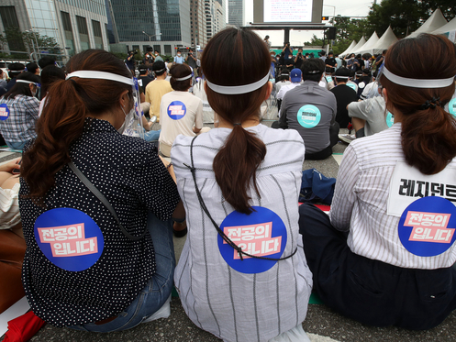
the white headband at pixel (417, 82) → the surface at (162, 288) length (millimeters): 931
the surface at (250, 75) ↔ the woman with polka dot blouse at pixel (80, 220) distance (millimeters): 546
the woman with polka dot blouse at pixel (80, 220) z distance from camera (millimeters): 810
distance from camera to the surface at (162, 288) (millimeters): 975
